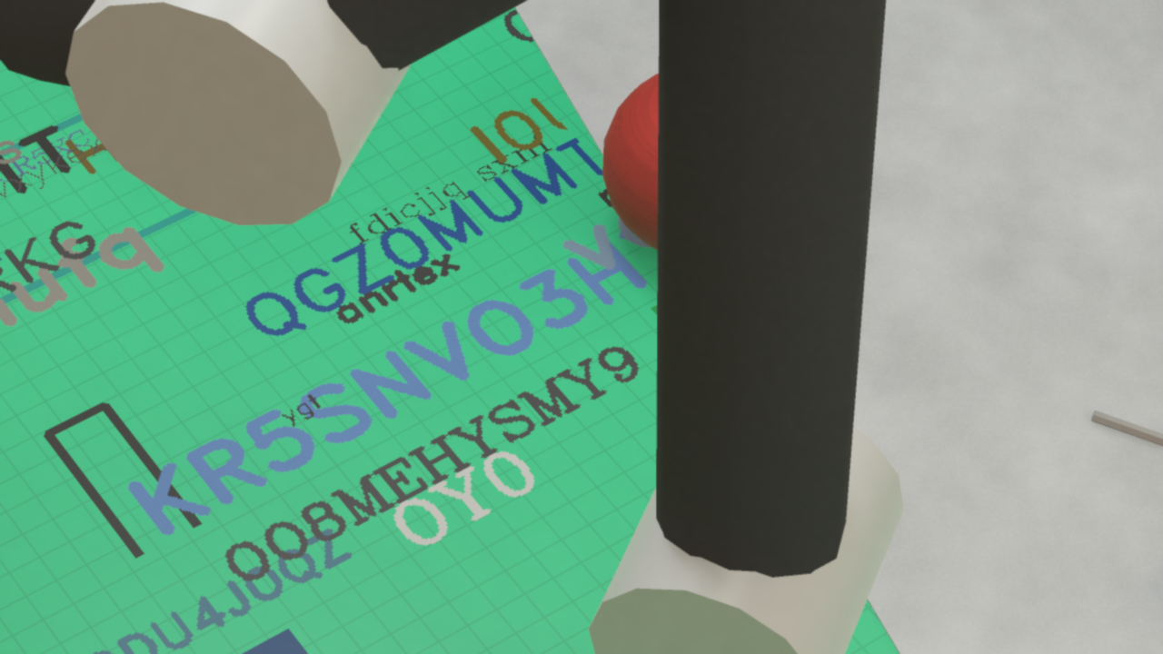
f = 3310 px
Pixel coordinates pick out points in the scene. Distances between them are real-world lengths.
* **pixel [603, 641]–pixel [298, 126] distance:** 23.9 centimetres.
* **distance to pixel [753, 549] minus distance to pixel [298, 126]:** 15.1 centimetres.
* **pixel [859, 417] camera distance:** 114.3 centimetres.
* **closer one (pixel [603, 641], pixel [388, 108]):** Pixel [603, 641].
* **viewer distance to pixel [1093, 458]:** 113.5 centimetres.
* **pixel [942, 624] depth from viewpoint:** 108.8 centimetres.
